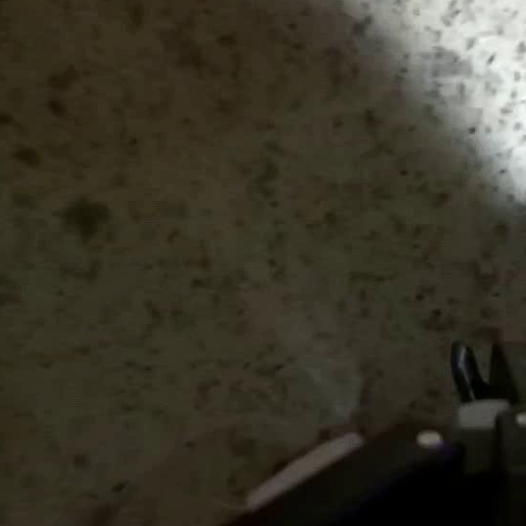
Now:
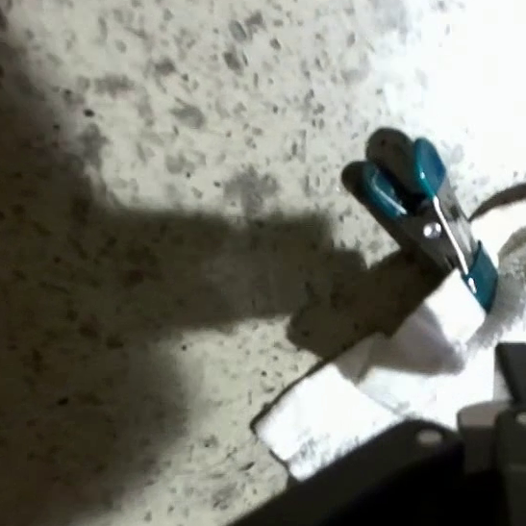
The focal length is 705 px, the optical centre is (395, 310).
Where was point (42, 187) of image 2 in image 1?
out of view
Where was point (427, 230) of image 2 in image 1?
moved
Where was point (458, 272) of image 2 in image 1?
moved
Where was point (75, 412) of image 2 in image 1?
out of view
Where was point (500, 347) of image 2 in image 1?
on the gripper
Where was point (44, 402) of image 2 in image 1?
out of view
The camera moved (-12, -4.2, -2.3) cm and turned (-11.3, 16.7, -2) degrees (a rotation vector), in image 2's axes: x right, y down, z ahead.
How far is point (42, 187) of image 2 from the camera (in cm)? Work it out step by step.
Same point in image 1: out of view, so can't triangulate
Depth by eye ≈ 19.3 cm
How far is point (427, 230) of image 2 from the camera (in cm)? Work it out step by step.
Same point in image 1: it moved, so can't triangulate
Depth by eye ≈ 21.0 cm
